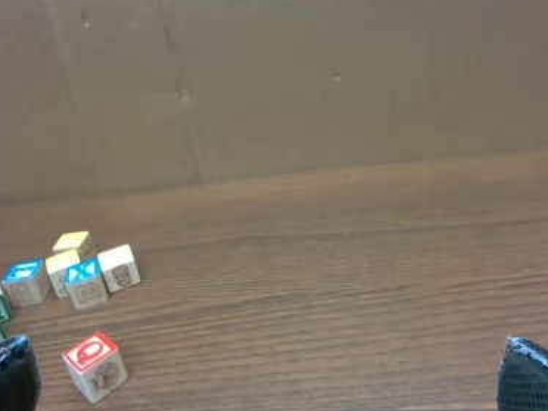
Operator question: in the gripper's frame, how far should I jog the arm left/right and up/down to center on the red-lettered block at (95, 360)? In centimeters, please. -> 12.0 to the left / 17.6 down
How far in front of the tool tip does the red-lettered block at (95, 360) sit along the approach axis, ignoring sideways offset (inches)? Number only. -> 7.1
